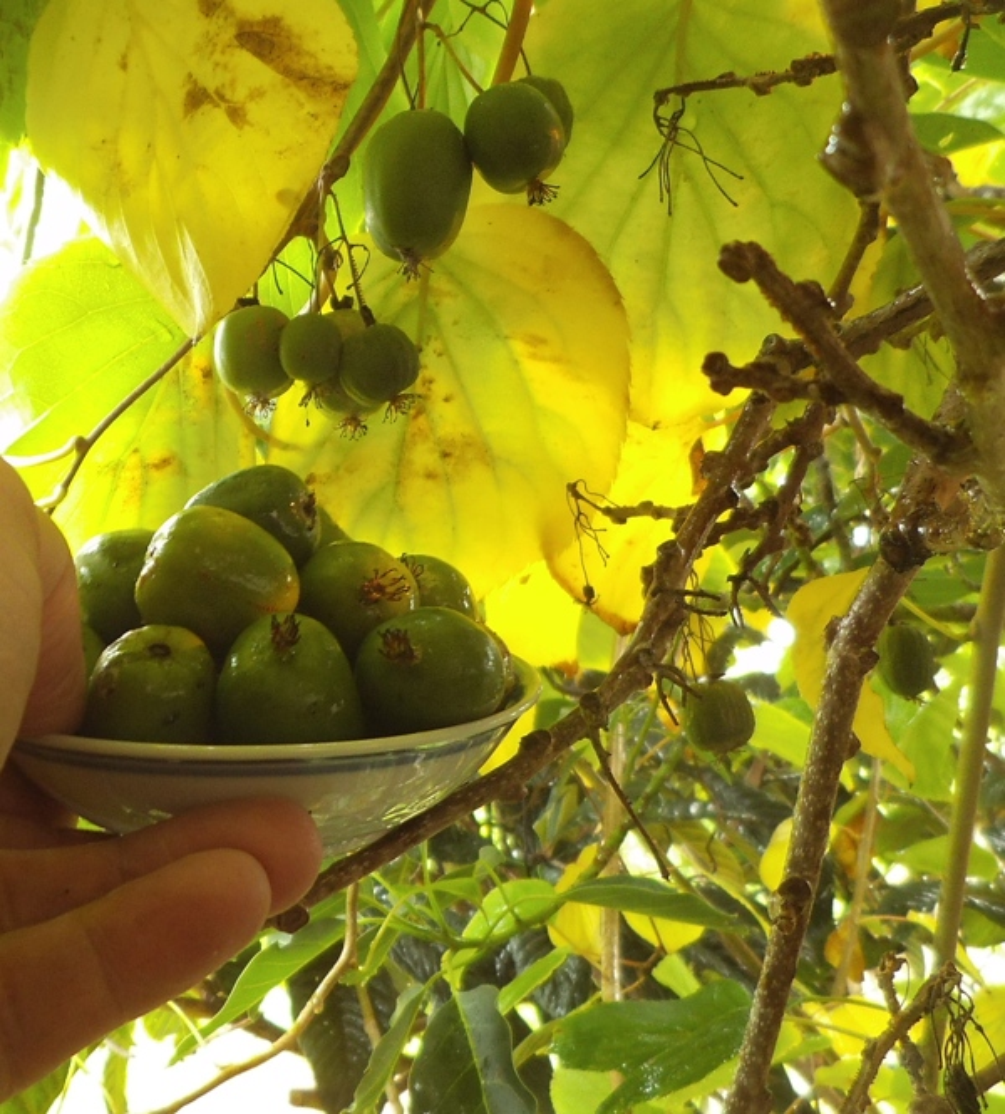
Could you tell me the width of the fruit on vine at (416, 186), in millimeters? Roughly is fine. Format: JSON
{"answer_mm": 23}
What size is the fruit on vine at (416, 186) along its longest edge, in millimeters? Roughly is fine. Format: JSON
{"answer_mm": 36}
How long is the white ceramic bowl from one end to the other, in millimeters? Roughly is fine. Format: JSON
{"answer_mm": 85}
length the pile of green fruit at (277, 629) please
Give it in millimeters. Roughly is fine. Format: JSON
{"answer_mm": 84}
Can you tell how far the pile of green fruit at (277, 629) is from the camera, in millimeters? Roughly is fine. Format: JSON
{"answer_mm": 309}
